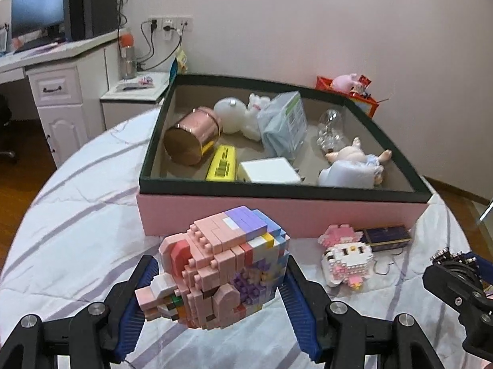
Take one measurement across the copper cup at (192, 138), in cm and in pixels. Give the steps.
Physical size: about 6.5 cm
Edge pixels: (170, 156), (218, 118)
Apparent size = sqrt((218 - 170)^2 + (156 - 118)^2) = 61 px
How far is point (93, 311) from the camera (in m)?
0.070
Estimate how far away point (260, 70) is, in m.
1.220
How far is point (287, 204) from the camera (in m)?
0.171
